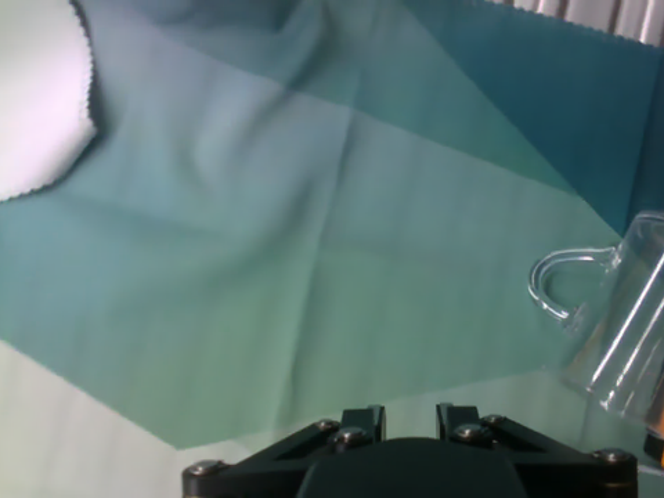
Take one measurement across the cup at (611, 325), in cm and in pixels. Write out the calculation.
Physical size ≈ 13.8 cm
Endpoints: (583, 391), (660, 212)
Size in the image = sqrt((660 - 583)^2 + (391 - 212)^2) = 195 px
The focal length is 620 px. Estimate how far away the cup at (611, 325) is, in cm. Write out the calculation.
Depth = focal length * physical size / size in the image = 620 * 13.8 / 195 = 43.9 cm
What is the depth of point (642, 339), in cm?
43.3
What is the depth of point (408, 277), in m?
0.453
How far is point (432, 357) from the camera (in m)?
0.450
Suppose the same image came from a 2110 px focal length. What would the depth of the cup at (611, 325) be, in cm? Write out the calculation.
Depth = focal length * physical size / size in the image = 2110 * 13.8 / 195 = 149.3 cm
